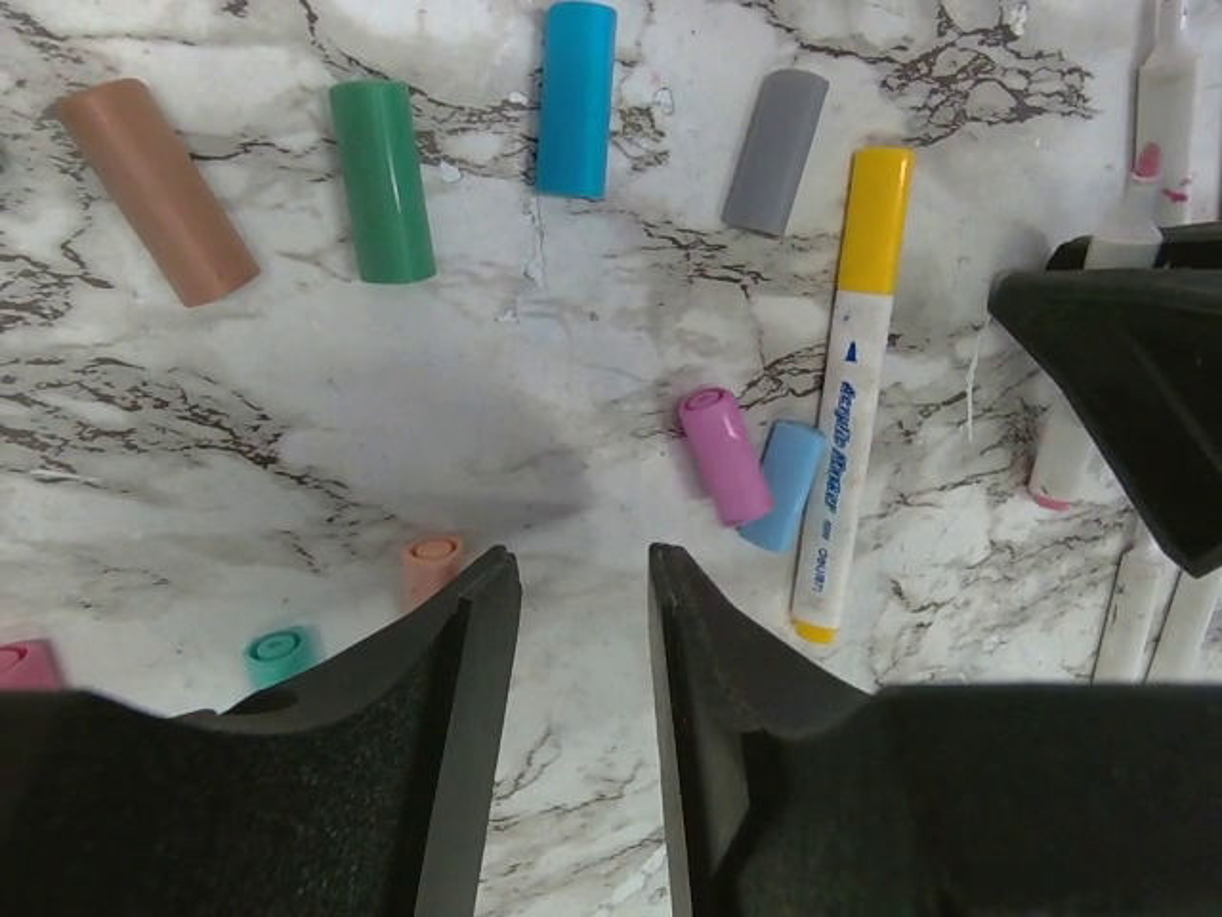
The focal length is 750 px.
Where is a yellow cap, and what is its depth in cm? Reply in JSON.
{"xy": [871, 247], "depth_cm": 16.3}
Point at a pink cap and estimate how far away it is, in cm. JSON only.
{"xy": [711, 415], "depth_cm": 16.0}
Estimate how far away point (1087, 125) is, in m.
0.188
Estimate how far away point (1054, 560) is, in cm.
25.0
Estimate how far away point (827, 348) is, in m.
0.178
